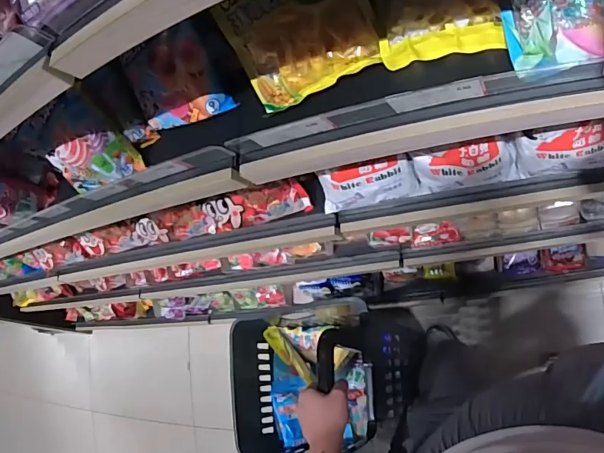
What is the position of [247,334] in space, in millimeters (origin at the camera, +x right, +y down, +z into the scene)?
(-148, 274, 1202)

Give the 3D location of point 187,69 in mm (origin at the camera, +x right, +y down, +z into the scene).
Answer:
(-148, -189, 552)

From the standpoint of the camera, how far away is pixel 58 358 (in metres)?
2.275

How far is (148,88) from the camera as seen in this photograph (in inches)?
23.26

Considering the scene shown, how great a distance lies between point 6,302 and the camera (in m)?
1.701

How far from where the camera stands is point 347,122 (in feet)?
1.594

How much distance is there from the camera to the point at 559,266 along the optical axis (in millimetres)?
1102

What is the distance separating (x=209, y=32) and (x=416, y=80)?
277mm

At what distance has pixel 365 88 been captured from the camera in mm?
490

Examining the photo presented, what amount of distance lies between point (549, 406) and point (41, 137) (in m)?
0.747

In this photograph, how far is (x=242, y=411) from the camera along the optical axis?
113.2 centimetres

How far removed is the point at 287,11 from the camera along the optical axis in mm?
484

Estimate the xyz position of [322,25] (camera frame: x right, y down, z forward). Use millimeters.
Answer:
(13, -217, 482)

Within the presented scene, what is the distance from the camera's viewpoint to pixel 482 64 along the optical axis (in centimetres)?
43.6
